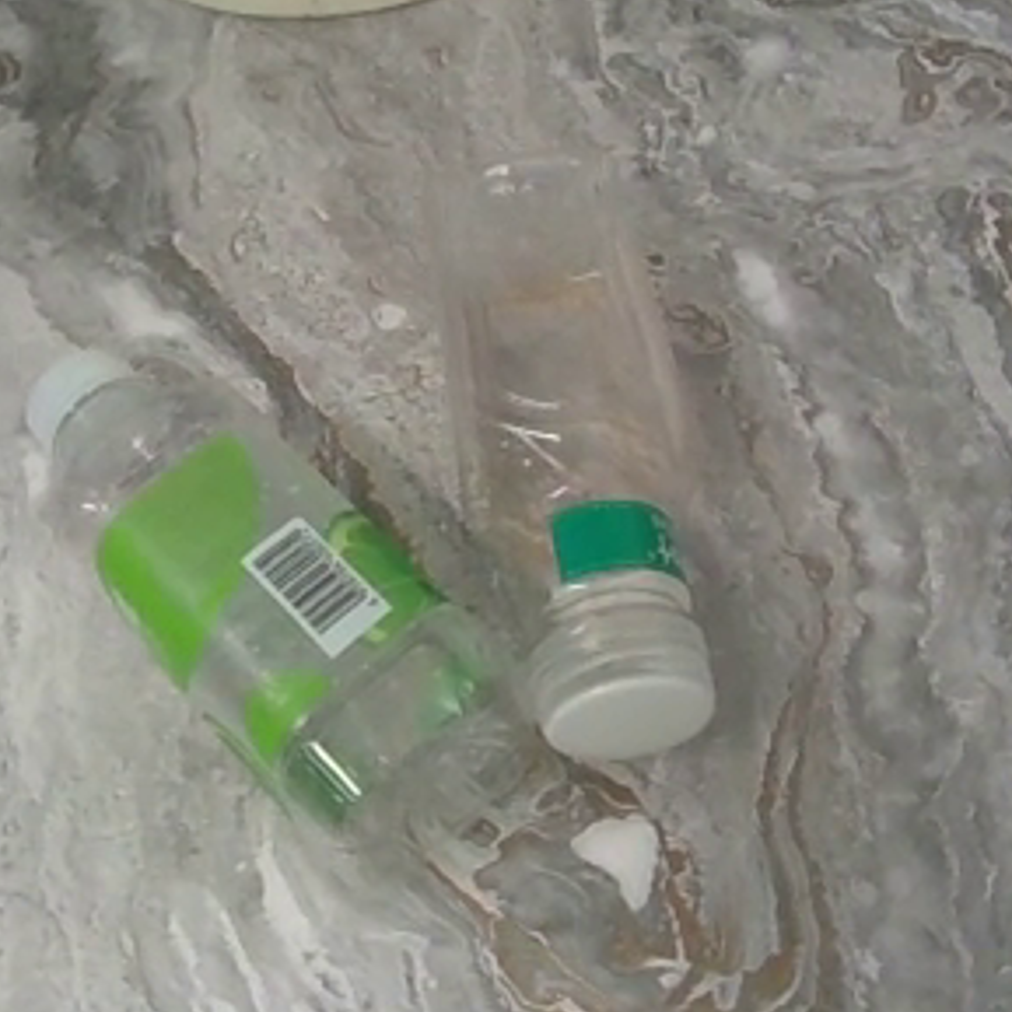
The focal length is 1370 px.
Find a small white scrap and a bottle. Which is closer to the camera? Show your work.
Small white scrap: at (625, 842), depth: about 31.6 cm
Bottle: at (562, 362), depth: about 40.6 cm
Compare the depths: 31.6 < 40.6
Closer: small white scrap
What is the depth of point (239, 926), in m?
0.313
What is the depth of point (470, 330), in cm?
41.8
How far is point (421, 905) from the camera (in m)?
0.312
